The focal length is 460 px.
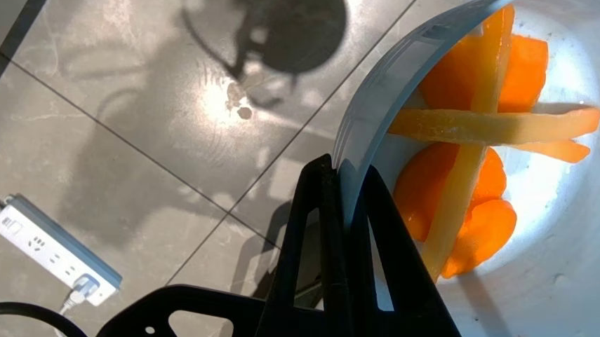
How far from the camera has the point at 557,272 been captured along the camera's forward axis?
174mm

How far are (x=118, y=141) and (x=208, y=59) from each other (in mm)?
180

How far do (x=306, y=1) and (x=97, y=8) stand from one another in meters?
0.27

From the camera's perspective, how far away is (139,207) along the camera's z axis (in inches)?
27.71

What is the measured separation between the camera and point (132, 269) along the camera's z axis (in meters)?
0.74

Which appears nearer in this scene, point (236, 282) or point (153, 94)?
point (153, 94)

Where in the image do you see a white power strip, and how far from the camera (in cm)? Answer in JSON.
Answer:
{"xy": [53, 258], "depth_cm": 69.7}

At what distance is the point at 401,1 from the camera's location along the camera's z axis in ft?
2.05

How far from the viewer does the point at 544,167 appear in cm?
18.3

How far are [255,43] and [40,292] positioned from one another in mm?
552

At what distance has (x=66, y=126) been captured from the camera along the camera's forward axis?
2.146ft

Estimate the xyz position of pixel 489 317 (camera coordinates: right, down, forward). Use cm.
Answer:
(7.4, 5.8, 17.5)

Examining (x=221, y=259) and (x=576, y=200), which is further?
(x=221, y=259)

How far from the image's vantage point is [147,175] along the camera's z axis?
0.69 metres

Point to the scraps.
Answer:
(482, 139)

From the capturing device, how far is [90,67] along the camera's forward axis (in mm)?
630

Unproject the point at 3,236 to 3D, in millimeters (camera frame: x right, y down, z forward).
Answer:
(-472, 109, 714)

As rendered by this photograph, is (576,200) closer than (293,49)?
Yes

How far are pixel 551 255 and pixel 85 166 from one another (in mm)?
652
